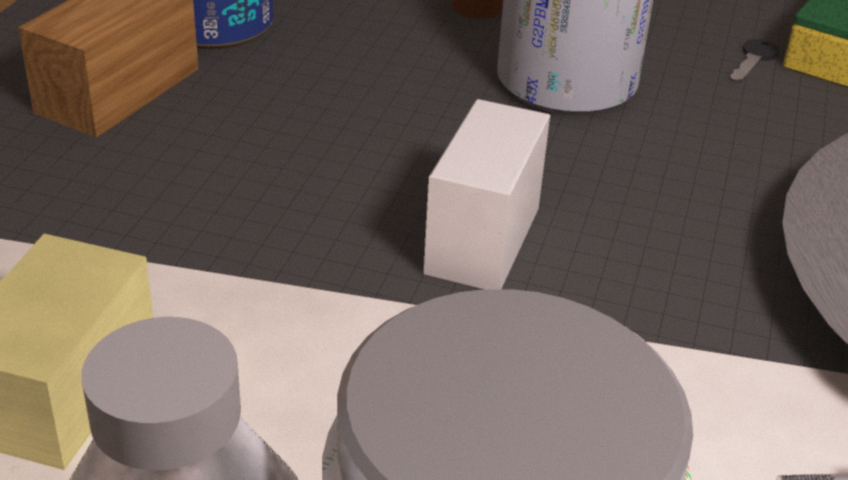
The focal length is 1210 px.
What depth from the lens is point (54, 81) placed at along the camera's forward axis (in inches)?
22.54

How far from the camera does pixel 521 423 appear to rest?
0.767ft

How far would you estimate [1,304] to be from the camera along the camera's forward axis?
418 millimetres

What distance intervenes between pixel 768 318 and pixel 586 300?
2.93 inches

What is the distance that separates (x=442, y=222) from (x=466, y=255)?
1.8 centimetres

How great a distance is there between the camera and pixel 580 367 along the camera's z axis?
24.7cm

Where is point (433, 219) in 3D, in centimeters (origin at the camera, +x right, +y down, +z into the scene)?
(0.4, -0.8, 48.8)

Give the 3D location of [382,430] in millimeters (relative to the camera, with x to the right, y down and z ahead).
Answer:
(-8, 36, 231)

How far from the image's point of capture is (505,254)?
491 mm

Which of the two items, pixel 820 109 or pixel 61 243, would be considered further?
pixel 820 109

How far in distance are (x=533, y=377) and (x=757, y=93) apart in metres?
0.438

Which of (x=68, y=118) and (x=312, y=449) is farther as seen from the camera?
(x=68, y=118)

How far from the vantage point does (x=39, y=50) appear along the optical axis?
0.566m

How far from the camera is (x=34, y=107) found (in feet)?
1.938

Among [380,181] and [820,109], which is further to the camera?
[820,109]

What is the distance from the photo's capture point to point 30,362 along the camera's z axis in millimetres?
396

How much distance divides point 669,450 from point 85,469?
0.117 m
